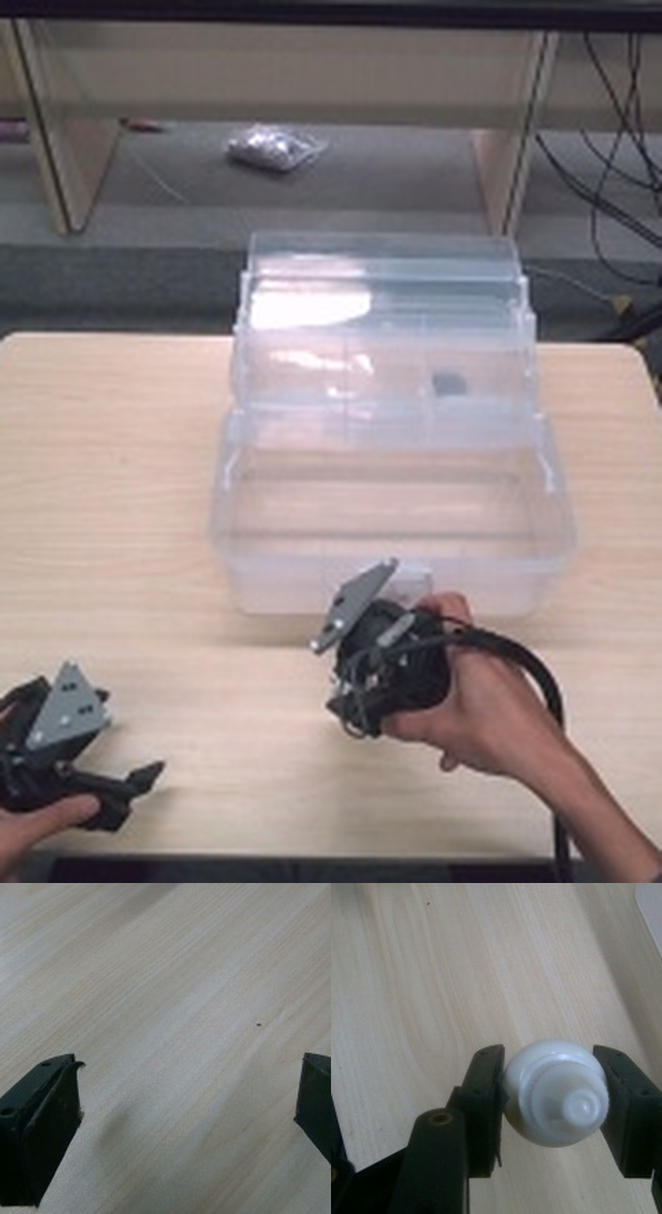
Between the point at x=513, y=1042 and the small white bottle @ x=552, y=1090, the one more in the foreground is the small white bottle @ x=552, y=1090.
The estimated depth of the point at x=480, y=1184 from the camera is 16.5 cm.
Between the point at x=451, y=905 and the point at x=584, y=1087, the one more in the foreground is the point at x=584, y=1087.
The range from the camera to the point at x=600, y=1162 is 16.4 cm.
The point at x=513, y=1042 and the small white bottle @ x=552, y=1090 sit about 10.1 cm from each other.
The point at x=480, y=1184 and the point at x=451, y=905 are 16.8 cm apart.
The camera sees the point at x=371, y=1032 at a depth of 18.0 cm.
